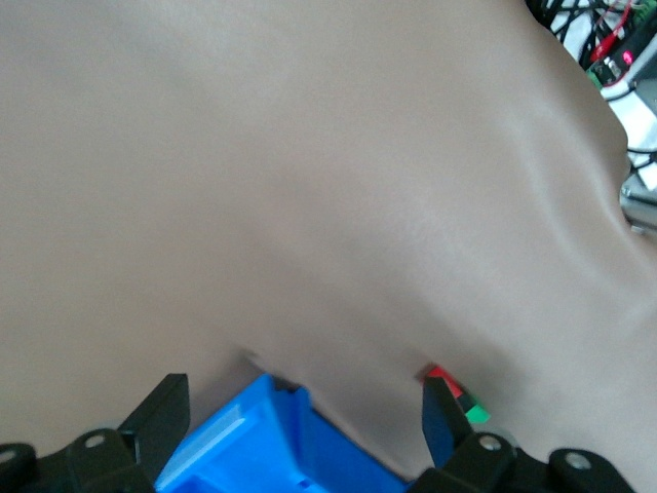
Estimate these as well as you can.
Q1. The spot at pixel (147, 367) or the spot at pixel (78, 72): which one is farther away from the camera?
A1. The spot at pixel (147, 367)

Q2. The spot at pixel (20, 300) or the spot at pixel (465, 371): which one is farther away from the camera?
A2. The spot at pixel (465, 371)

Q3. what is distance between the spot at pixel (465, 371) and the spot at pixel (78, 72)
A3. About 58.9 centimeters

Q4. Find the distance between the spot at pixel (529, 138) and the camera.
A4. About 44.7 centimeters

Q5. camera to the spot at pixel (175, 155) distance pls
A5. About 42.9 centimeters

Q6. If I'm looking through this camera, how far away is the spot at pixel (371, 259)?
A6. About 48.8 centimeters

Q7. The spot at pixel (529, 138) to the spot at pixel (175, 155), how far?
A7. About 39.4 centimeters

